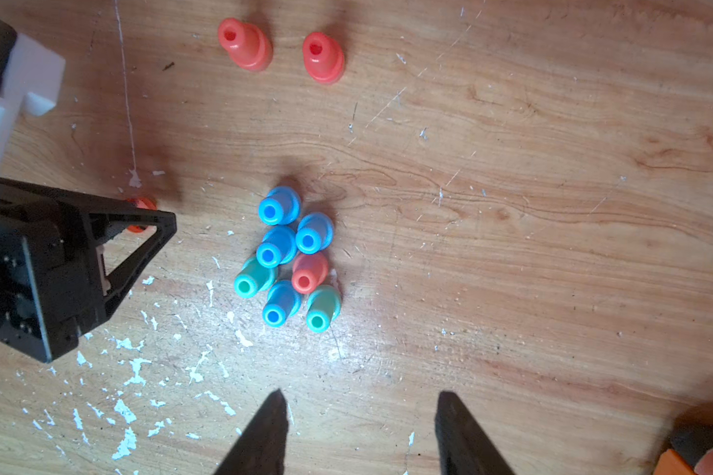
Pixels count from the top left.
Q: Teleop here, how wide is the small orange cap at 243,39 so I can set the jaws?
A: 2.5 cm
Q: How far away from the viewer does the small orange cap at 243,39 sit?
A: 19.7 cm
